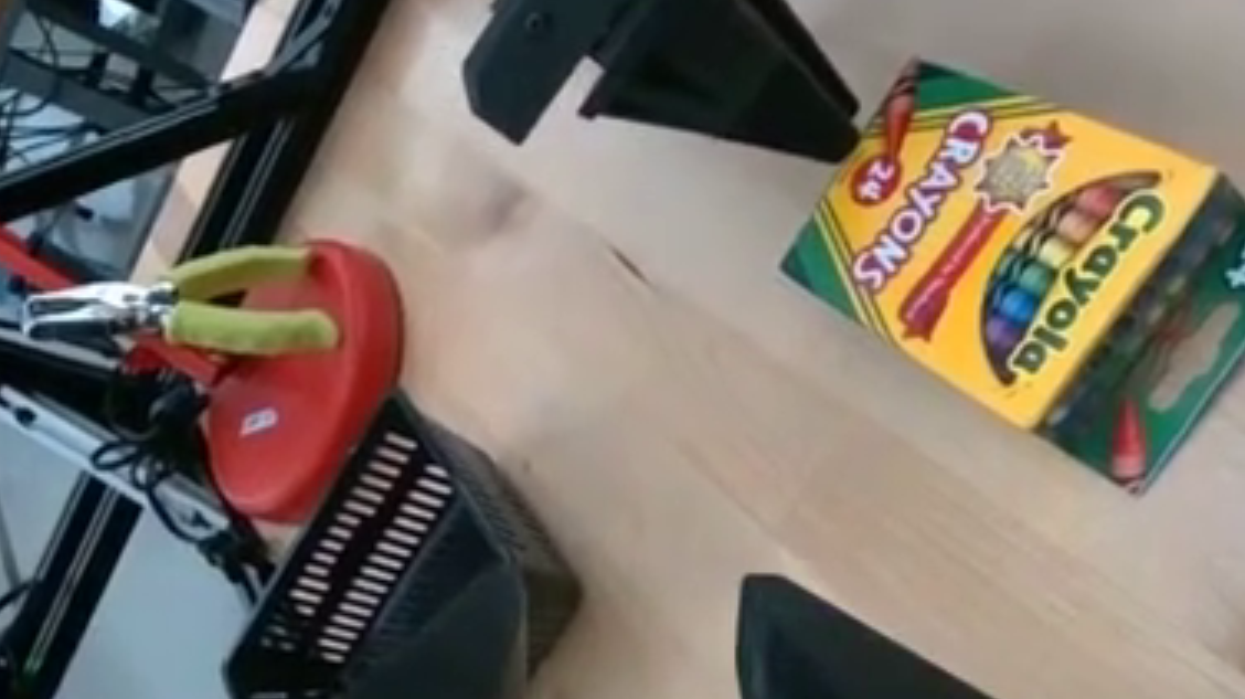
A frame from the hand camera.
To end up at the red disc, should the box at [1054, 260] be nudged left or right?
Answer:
Left
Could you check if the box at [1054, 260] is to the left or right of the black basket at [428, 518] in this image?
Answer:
Right
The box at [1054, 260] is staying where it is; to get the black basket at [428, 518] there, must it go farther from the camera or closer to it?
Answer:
Closer
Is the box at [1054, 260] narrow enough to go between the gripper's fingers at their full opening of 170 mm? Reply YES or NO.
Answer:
YES
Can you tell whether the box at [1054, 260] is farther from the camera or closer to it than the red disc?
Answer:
Closer
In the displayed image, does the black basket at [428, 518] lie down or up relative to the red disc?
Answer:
Down
